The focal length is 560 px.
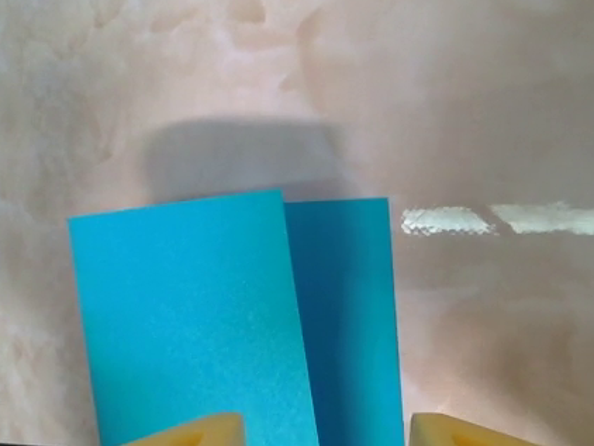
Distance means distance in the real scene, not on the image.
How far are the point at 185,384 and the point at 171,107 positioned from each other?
8.0 centimetres

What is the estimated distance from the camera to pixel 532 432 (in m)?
0.10

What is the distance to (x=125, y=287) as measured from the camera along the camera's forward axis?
0.14 meters

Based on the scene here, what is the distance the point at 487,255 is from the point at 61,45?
0.606 ft

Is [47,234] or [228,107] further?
[47,234]

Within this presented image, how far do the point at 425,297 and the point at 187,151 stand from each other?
0.279 feet

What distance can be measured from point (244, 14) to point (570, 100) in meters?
0.08

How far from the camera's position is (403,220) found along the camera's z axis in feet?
0.37

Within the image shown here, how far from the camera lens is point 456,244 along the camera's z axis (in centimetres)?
10.5

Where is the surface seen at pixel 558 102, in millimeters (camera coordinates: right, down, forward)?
(43, -20, 89)

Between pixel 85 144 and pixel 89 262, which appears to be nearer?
pixel 89 262

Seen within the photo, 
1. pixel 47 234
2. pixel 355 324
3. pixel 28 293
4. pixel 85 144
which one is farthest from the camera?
pixel 28 293

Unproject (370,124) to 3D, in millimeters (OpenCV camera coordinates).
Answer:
(16, -21, 116)

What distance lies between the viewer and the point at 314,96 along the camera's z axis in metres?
0.13

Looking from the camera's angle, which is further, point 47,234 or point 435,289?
point 47,234

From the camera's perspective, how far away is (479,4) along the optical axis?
9.7cm

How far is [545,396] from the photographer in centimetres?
9.5

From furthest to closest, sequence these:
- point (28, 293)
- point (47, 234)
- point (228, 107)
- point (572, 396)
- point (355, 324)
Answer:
point (28, 293) > point (47, 234) > point (228, 107) > point (355, 324) > point (572, 396)

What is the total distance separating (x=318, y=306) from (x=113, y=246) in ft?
0.18

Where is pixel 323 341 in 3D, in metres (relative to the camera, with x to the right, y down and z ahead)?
(0.006, 0.028, 0.131)

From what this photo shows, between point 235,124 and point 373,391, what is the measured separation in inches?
2.97

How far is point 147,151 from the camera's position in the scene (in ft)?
0.59

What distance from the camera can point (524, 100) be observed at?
93mm
